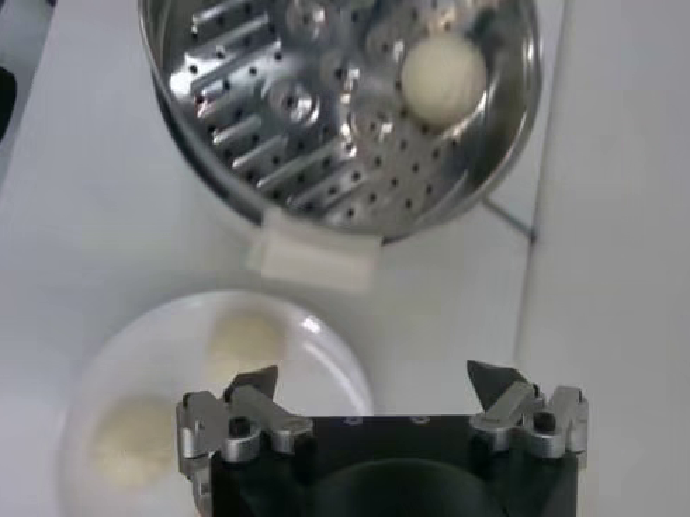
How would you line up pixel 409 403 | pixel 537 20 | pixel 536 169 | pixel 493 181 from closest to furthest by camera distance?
pixel 493 181 < pixel 537 20 < pixel 409 403 < pixel 536 169

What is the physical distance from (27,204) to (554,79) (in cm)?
65.7

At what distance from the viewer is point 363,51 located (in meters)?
0.400

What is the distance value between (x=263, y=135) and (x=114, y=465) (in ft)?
1.146

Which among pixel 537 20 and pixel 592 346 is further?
pixel 592 346

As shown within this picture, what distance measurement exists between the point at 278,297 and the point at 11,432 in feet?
0.920

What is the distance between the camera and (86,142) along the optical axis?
478 millimetres

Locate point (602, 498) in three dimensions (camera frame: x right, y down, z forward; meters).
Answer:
(0.327, 0.304, 0.570)

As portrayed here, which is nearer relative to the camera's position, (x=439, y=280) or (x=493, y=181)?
(x=493, y=181)

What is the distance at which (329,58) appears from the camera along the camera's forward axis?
1.287 ft

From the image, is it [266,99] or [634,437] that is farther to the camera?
[634,437]

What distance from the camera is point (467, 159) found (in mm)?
407

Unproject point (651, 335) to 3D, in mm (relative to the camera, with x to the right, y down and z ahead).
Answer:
(408, 102, 600)

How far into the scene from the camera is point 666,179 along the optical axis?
642 mm

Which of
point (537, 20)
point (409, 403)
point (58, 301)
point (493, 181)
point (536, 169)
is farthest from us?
point (536, 169)

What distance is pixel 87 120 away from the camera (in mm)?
480

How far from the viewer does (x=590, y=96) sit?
2.038ft

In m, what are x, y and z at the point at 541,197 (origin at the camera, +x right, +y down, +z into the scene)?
(0.258, -0.080, 0.601)

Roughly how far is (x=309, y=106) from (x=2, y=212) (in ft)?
1.056

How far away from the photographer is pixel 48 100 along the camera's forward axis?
0.473 metres

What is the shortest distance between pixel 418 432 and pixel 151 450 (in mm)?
398

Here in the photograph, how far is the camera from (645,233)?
62.3 cm

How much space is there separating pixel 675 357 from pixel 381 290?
41.7 centimetres
